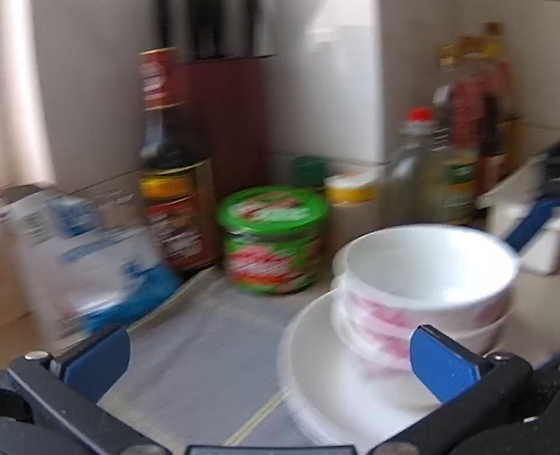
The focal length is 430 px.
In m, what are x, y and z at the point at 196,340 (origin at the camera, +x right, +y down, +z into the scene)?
(-0.073, 0.099, 0.366)

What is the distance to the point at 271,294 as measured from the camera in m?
0.428

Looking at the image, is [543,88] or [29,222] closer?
[29,222]

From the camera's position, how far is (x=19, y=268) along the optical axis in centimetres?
35.4

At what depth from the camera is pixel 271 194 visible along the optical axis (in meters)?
0.467

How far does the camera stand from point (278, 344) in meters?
0.357

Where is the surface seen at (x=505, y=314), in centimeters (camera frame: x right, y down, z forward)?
(12.7, 4.9, 21.7)

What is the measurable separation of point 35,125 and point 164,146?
148 mm

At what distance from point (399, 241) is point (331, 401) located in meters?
0.119

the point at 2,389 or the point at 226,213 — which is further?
the point at 226,213

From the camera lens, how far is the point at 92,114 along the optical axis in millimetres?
440

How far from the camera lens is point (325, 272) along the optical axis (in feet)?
1.540

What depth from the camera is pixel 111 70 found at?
44.4 cm

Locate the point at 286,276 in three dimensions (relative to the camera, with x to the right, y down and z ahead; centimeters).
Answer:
(0.7, 4.8, 41.9)

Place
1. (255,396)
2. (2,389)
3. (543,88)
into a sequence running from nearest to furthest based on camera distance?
(2,389), (255,396), (543,88)

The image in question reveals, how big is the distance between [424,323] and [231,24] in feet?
1.438

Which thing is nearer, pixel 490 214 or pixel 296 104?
pixel 296 104

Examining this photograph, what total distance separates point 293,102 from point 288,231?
185 mm

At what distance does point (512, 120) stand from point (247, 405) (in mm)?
641

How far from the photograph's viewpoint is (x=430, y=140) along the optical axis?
1.299 ft

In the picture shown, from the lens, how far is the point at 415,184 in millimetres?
398

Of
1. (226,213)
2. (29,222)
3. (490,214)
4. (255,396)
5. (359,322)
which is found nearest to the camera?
(359,322)

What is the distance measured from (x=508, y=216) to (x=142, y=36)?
0.469m
